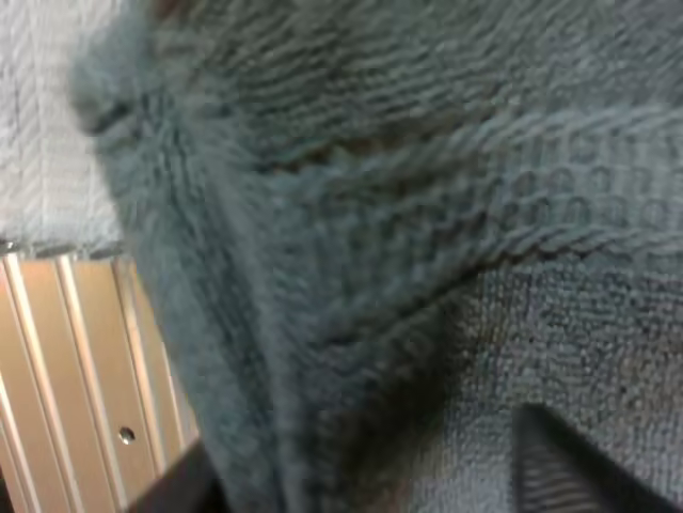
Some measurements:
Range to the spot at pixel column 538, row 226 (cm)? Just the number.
10.5
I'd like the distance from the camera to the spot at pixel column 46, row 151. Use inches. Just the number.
7.3
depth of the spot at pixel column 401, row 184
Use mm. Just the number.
103
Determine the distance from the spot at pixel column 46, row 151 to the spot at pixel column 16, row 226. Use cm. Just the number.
2.9
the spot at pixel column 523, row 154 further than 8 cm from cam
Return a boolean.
true
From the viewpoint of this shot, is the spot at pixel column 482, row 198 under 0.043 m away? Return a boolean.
false
